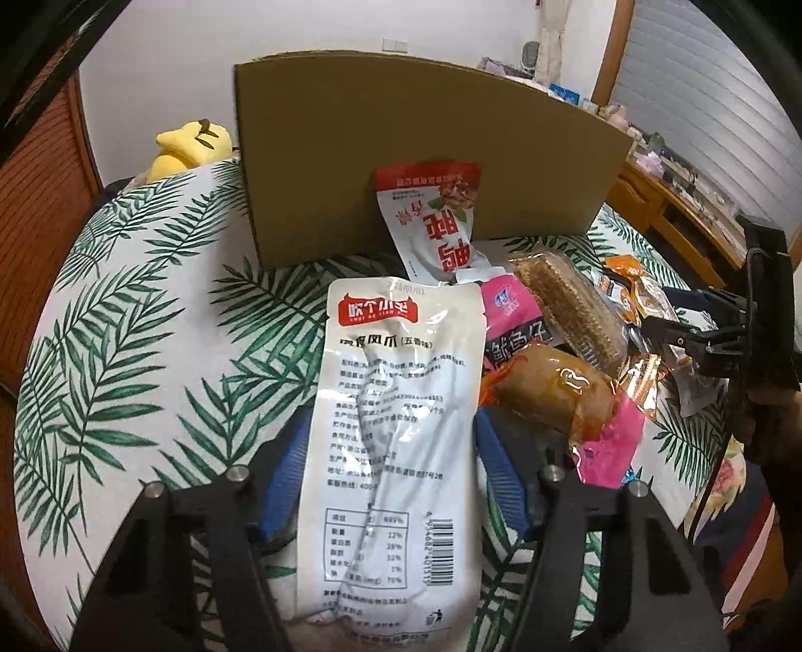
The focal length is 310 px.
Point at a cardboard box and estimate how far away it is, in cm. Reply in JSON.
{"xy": [319, 118], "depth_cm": 11.2}
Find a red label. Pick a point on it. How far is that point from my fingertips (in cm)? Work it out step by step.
Where the fingertips would meet: pixel (397, 413), depth ≈ 13.1 cm
Red label: pixel (352, 311), depth ≈ 14.1 cm
Forward = object depth − fingertip depth = 14.1 − 13.1 = 1.0 cm
Right of the fingertips ≈ -2.1 cm
Down from the fingertips ≈ -4.5 cm
Distance = √(forward² + right² + down²) = √(1.0² + (-2.1)² + (-4.5)²) = 5.1 cm
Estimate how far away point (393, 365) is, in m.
0.123
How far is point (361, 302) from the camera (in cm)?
14.3
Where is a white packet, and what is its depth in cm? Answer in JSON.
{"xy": [427, 202], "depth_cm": 16.5}
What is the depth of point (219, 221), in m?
0.205
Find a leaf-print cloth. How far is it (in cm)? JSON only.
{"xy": [171, 356], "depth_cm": 13.0}
